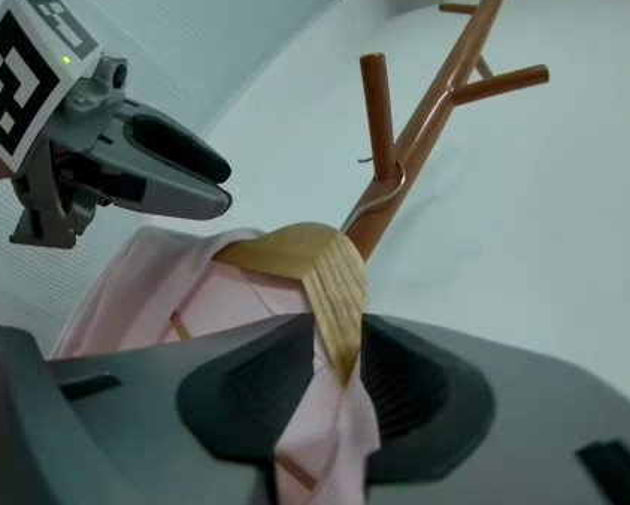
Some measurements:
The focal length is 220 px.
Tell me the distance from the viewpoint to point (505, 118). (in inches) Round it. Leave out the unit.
12
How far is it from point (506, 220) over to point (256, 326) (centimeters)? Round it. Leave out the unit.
40
